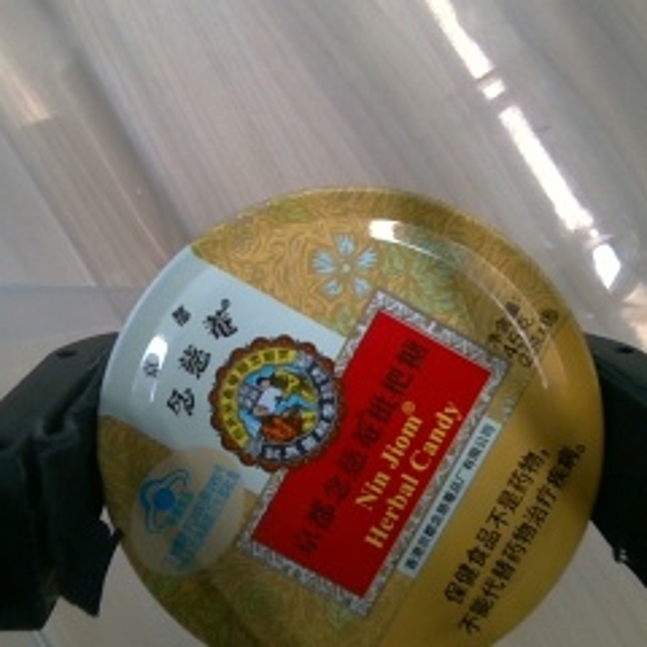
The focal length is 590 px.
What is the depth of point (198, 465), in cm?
7.3
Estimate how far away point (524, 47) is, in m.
0.155
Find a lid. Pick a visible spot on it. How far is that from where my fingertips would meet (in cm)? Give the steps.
Where the fingertips would meet: pixel (333, 357), depth ≈ 11.2 cm
Lid: pixel (349, 427), depth ≈ 7.2 cm
Forward = object depth - fingertip depth = 7.2 - 11.2 = -4.0 cm
Right of the fingertips ≈ -0.1 cm
Down from the fingertips ≈ 0.6 cm
Distance = sqrt(forward^2 + right^2 + down^2) = sqrt((-4.0)^2 + (-0.1)^2 + 0.6^2) = 4.0 cm
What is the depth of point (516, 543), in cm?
7.4
